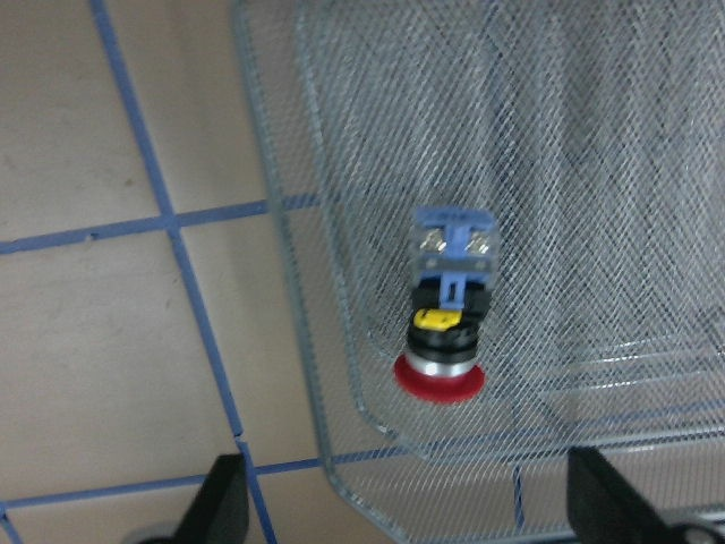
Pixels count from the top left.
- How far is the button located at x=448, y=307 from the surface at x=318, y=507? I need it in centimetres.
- 29.5 cm
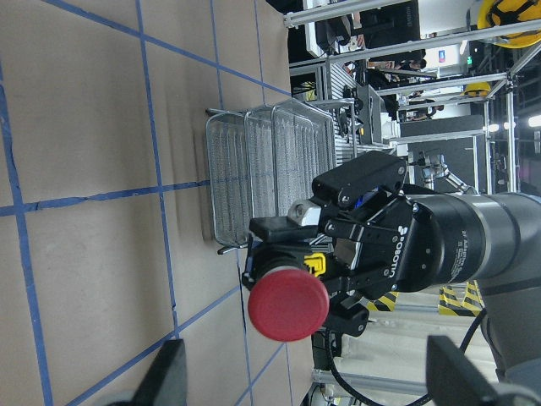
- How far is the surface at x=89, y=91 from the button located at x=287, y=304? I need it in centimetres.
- 43.1 cm
